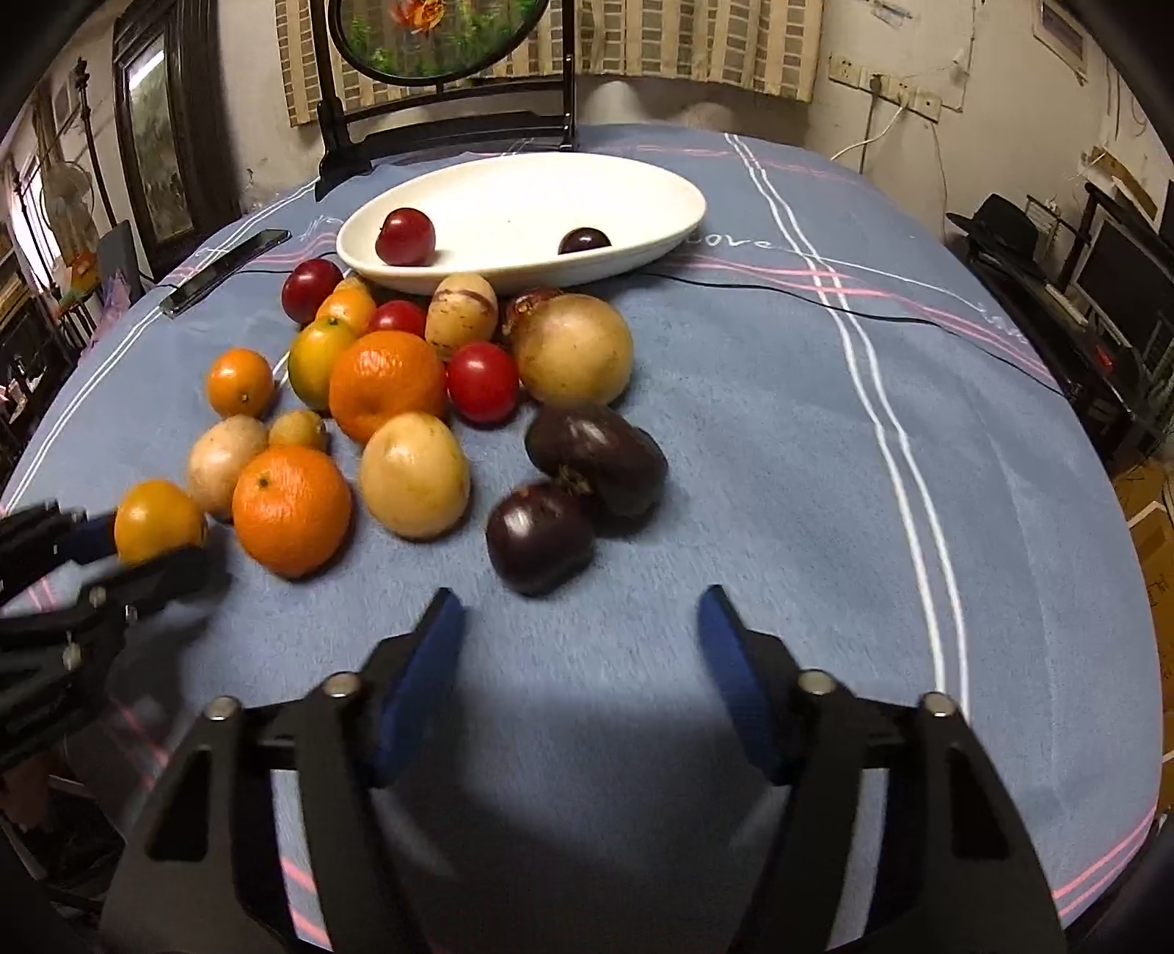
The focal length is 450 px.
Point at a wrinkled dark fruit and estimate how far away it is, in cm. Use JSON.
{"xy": [540, 538], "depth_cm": 11.8}
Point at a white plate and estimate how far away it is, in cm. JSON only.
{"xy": [503, 213], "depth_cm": 30.5}
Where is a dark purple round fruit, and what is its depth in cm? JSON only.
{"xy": [580, 240], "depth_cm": 21.5}
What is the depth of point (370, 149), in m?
0.458
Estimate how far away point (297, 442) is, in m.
0.146
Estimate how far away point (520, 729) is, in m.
0.104
